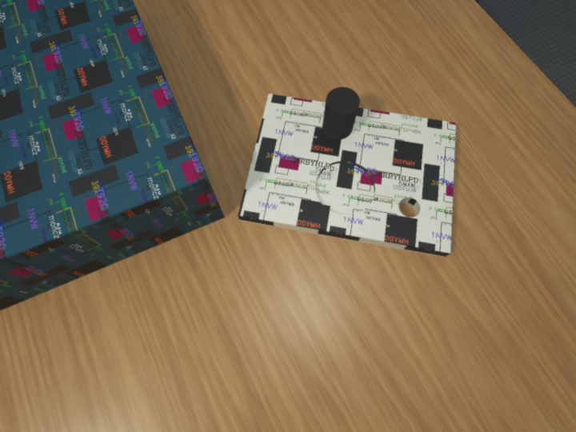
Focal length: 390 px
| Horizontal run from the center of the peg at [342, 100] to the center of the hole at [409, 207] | 3.8 inches |
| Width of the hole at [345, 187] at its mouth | 2.0 inches |
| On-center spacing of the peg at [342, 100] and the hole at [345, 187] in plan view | 2.4 inches |
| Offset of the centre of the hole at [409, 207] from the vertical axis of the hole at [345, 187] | 2.2 inches |
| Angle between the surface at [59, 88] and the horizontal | 0° |
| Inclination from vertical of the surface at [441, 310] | 90° |
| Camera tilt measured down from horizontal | 69° |
